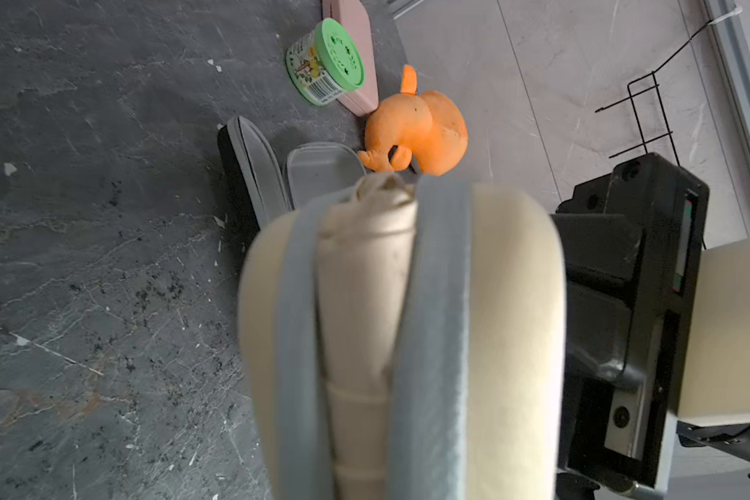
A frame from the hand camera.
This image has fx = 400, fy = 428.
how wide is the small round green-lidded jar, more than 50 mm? yep
